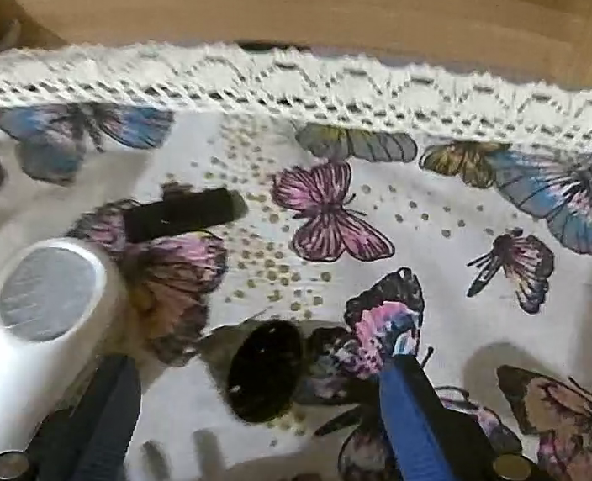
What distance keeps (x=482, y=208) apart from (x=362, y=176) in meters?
0.054

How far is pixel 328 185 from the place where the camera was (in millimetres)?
216

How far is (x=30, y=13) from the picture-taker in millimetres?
288

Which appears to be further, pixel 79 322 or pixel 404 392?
pixel 79 322

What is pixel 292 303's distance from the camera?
0.183m

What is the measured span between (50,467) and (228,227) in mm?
138

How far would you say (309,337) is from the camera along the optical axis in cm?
17.5

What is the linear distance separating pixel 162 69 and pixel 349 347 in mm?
156

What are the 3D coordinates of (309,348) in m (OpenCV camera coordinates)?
(0.005, 0.036, 0.173)

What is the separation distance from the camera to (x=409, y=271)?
0.634 feet

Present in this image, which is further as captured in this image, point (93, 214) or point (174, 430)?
point (93, 214)

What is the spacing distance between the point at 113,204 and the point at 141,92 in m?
0.065

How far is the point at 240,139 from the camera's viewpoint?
0.228 metres

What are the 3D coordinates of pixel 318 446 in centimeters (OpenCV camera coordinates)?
(0.8, 6.3, 15.2)

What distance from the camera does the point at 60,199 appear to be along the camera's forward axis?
20.5cm

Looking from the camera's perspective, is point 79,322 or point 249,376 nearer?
point 79,322

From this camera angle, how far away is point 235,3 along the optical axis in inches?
11.33

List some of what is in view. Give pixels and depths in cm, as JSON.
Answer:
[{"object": "cloth", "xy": [523, 204], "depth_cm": 21.5}, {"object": "black bar", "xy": [186, 211], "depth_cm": 20.3}]
